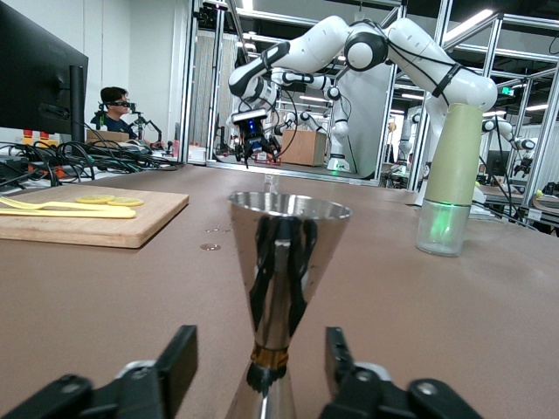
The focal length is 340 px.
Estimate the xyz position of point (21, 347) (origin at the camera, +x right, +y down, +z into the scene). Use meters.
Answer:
(-0.157, 0.081, 0.202)

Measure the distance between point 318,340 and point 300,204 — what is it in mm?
137

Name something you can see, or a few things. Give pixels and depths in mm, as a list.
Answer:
- jigger (284, 253): 116 mm

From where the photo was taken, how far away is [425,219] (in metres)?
0.555

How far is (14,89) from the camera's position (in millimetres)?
949

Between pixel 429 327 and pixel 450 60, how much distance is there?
2.714ft

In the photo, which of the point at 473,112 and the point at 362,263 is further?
the point at 473,112

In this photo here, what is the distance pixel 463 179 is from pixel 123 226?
0.492 m

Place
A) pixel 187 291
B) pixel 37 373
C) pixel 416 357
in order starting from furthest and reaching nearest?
pixel 187 291
pixel 416 357
pixel 37 373

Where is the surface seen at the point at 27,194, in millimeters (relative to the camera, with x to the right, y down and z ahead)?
(-413, -30, 543)

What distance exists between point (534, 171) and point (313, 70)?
1467 millimetres

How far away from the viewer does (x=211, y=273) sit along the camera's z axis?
1.164 feet

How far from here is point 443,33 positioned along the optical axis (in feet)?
5.274

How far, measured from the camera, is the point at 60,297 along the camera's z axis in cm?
26.8

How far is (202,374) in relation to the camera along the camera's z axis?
19.8 centimetres

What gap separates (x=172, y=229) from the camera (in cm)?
50.9

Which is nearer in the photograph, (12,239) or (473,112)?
(12,239)

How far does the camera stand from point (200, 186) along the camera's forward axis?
101.6 cm
